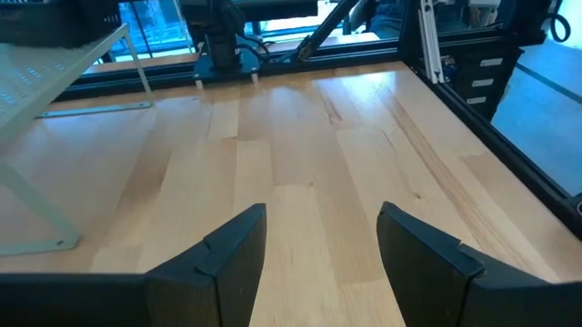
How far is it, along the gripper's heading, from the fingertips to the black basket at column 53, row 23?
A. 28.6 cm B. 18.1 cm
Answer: A. 28.6 cm
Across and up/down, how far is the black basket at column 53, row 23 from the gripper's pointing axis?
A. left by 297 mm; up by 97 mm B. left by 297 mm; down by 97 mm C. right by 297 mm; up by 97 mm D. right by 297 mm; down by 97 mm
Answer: A. left by 297 mm; up by 97 mm
